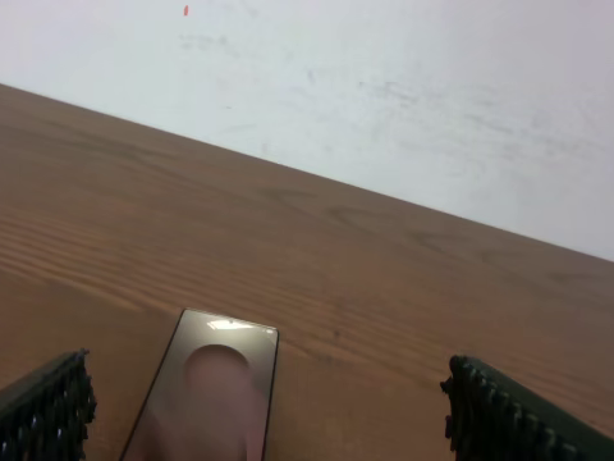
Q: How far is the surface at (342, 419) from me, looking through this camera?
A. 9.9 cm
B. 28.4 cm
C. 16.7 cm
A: B.
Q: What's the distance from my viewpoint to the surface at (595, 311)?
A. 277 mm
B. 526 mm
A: B.
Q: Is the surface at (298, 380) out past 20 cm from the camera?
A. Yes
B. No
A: A.
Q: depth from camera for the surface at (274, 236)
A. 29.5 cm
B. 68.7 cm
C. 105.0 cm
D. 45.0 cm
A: D.
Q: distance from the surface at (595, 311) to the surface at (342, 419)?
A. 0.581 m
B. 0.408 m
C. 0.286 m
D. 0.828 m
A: B.
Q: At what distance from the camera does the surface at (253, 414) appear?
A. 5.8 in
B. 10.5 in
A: B.
